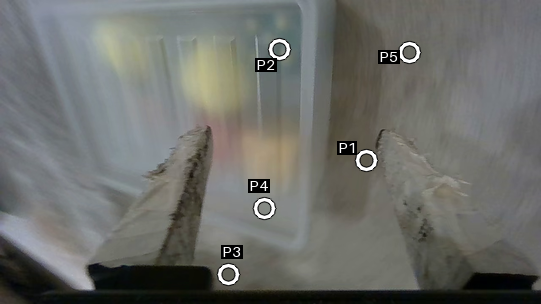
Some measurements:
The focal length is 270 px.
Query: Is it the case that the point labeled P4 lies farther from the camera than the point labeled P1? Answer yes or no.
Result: Yes
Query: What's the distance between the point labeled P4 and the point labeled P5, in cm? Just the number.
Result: 25.1
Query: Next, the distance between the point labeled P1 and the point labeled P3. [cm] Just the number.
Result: 35.3
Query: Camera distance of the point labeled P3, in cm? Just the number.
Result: 49.2
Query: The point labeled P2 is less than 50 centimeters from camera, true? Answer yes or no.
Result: Yes
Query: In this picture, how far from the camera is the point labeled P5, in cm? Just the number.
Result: 21.0
